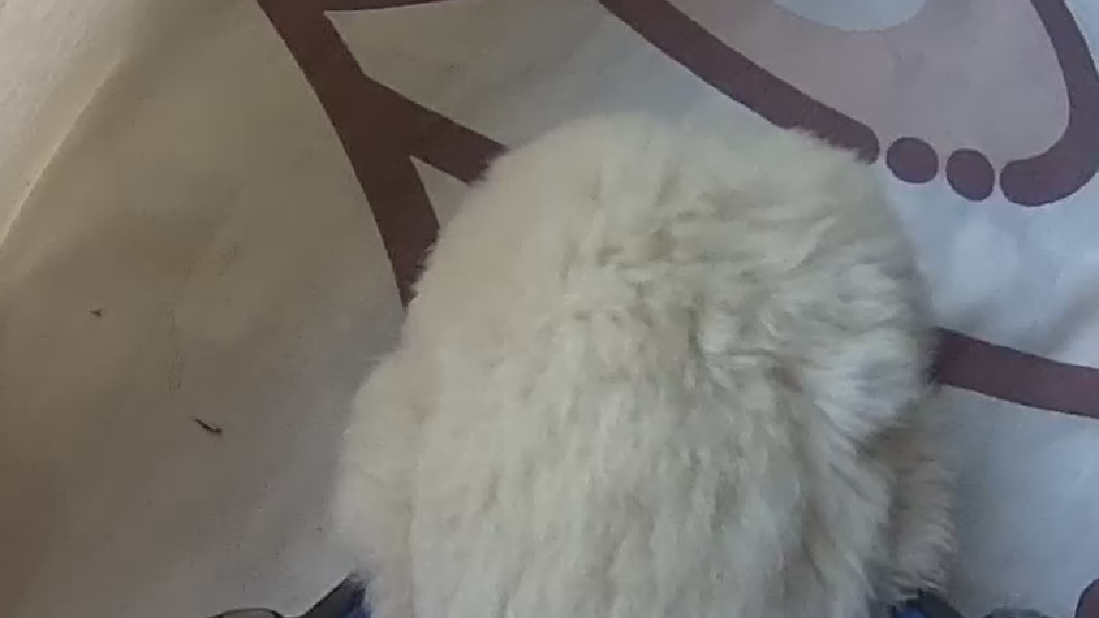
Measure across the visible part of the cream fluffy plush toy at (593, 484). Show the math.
Real size ~ 8.3 cm
Edge pixels: (336, 495), (939, 471)
Size in the image = sqrt((939 - 336)**2 + (495 - 471)**2) = 603 px
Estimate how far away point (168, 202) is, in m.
0.202
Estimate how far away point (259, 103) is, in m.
0.210
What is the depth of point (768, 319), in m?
0.124
